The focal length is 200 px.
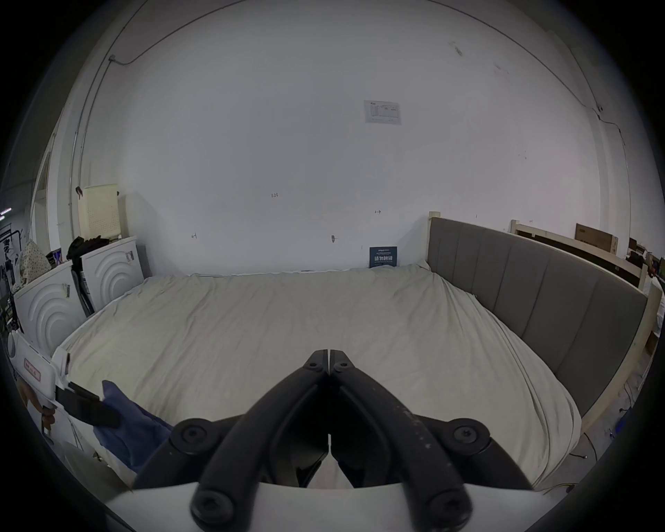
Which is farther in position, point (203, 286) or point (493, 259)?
point (203, 286)

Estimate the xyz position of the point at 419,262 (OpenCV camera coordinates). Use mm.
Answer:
(548, -26, 1160)

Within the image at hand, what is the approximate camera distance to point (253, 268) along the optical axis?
48.75 inches

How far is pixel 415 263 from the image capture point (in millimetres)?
1178

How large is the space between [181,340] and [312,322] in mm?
462

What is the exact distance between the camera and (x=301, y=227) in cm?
116.3

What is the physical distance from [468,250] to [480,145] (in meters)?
0.98

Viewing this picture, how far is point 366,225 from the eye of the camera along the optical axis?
3.819 ft

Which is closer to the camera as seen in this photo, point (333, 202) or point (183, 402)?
point (183, 402)

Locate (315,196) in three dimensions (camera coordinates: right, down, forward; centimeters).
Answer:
(-10.5, -41.4, 110.8)

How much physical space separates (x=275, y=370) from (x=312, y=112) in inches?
50.53

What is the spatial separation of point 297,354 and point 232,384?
0.626ft

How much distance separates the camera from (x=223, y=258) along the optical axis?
121.5 cm

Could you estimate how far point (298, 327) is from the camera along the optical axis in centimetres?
61.2

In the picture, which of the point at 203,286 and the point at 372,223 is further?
the point at 372,223

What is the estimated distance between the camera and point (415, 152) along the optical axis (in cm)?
101.6

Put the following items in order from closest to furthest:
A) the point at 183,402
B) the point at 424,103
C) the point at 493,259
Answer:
the point at 183,402 → the point at 493,259 → the point at 424,103

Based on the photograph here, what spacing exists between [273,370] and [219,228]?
1.07 metres

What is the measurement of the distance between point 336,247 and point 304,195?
36.6 centimetres

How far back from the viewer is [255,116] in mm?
929

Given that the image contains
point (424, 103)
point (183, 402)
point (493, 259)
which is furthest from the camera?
point (424, 103)

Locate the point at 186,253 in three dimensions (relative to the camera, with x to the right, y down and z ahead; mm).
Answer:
(-1086, -98, 1202)

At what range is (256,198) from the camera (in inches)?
43.37
